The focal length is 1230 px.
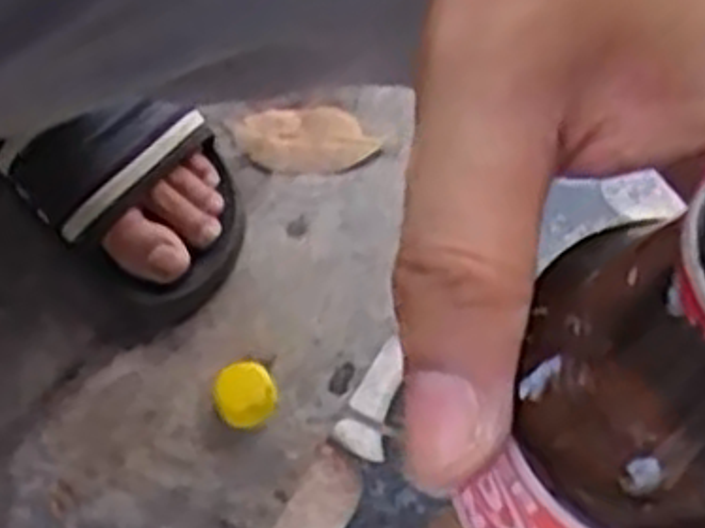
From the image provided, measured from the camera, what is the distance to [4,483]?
613mm

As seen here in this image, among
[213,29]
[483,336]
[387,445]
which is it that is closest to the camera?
[483,336]

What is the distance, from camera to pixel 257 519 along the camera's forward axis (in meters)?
0.58

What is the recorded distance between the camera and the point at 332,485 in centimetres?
58.4

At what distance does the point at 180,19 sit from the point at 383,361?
0.828ft

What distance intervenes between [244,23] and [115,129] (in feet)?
0.84

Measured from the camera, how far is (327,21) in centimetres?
40.1

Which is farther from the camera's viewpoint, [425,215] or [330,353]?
[330,353]

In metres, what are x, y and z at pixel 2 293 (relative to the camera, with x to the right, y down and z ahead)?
(-0.189, 0.016, 0.666)

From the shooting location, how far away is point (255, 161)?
72.1 centimetres

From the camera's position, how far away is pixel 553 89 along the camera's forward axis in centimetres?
19.0

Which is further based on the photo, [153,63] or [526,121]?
[153,63]

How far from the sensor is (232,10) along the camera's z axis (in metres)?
0.40

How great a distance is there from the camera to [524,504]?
0.20 meters

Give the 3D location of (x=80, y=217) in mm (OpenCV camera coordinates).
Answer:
(-145, -25, 657)

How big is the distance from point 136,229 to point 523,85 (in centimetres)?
48.6

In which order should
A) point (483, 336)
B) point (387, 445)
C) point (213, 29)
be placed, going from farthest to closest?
1. point (387, 445)
2. point (213, 29)
3. point (483, 336)

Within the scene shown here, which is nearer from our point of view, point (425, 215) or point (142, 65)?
point (425, 215)

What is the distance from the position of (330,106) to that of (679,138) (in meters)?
0.56

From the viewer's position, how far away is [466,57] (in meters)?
0.19

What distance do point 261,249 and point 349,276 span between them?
57 mm

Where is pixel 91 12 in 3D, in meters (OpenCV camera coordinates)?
(-0.087, -0.084, 0.411)
